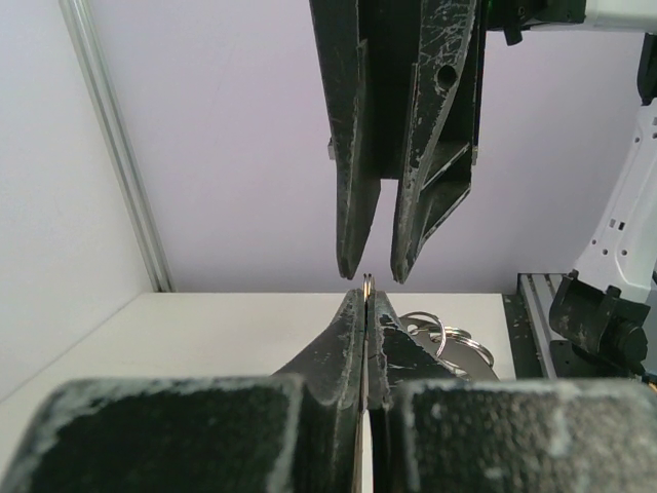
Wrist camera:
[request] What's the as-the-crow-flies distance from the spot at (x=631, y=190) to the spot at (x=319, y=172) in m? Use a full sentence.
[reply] The real-world distance between the spot at (x=631, y=190) and the spot at (x=319, y=172) is approximately 0.510 m.
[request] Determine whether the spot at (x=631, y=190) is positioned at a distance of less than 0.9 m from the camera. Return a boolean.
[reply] true
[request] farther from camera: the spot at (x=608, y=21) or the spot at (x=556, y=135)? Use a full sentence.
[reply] As for the spot at (x=608, y=21) and the spot at (x=556, y=135), the farther away is the spot at (x=556, y=135).
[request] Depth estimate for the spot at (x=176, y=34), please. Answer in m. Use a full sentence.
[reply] The spot at (x=176, y=34) lies at roughly 0.766 m from the camera.
